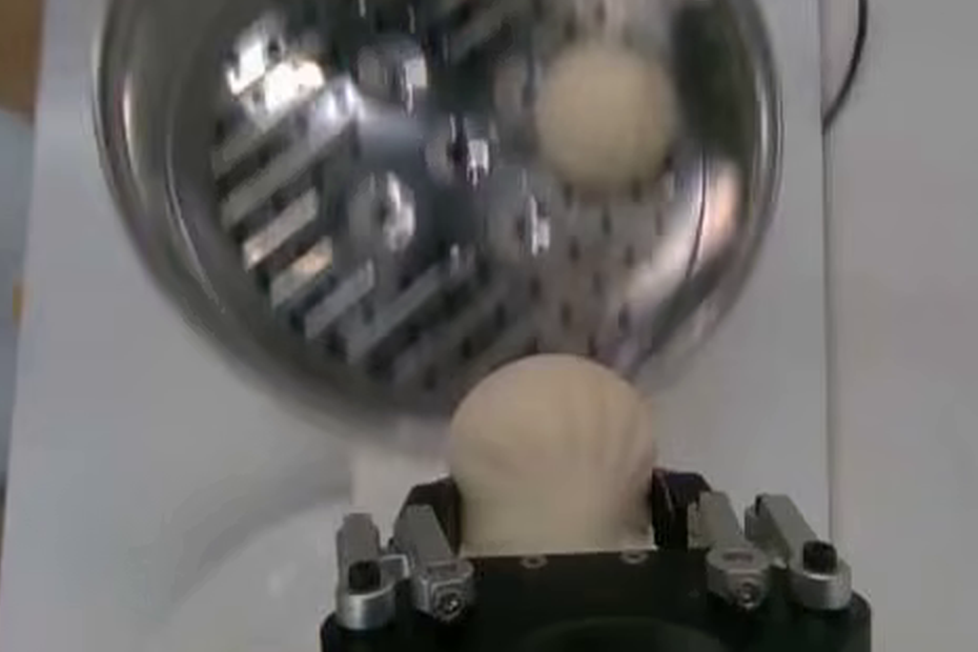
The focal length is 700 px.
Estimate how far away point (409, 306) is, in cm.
36.0
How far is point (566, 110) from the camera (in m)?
0.34
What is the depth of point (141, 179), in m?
0.29
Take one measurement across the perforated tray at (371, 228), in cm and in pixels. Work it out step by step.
Real size ≈ 28.3 cm
Edges: (108, 177), (779, 177)
Apparent size = 779 − 108 = 671 px
